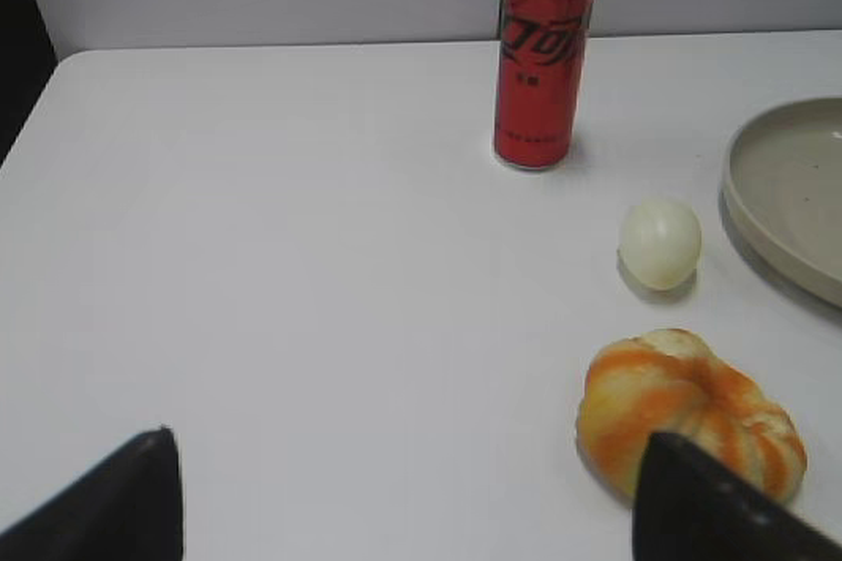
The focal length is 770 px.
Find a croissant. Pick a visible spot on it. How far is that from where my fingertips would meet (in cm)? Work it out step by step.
Where the fingertips would meet: at (407, 494), depth ~ 12.0 cm
Croissant: at (689, 413), depth ~ 35.9 cm
Ahead = object depth - fingertip depth = 35.9 - 12.0 = 23.9 cm
Right of the fingertips ~ 13.4 cm
Down from the fingertips ~ 2.7 cm
Distance = sqrt(ahead**2 + right**2 + down**2) = sqrt(23.9**2 + 13.4**2 + 2.7**2) = 27.5 cm
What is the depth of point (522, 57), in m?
0.506
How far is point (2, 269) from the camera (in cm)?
51.1
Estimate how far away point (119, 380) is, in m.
0.444
